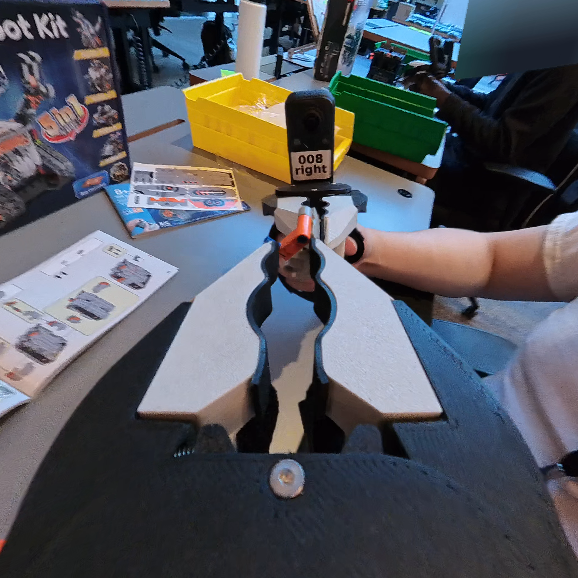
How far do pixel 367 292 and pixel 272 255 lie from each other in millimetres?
43

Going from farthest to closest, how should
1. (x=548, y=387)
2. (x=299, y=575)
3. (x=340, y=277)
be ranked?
(x=548, y=387) → (x=340, y=277) → (x=299, y=575)

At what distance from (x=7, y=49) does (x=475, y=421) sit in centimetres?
45.0

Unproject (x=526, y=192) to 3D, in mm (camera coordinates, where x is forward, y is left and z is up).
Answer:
(960, -796, 326)

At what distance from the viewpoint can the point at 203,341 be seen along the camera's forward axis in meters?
0.08

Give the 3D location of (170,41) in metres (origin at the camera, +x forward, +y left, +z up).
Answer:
(3.482, 1.438, 3.030)

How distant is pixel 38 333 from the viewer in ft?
0.95

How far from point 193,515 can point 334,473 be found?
0.076 feet

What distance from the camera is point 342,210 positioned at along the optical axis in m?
0.20

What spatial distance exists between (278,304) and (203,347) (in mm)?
298

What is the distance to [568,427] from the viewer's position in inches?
10.05

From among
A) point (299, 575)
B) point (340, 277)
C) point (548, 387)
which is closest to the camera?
point (299, 575)

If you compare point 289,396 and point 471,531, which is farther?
point 289,396

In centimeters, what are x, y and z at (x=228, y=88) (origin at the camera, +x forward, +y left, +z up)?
(62.8, 13.2, 44.1)

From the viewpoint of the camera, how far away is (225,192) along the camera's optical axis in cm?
50.8

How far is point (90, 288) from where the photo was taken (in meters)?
0.34

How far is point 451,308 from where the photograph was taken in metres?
1.46

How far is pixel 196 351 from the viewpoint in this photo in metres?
0.08

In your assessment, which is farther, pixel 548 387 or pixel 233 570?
pixel 548 387

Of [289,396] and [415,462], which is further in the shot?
[289,396]

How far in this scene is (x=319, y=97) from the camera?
0.25 meters

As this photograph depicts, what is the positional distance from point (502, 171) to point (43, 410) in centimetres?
116.2

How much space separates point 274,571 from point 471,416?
47 millimetres
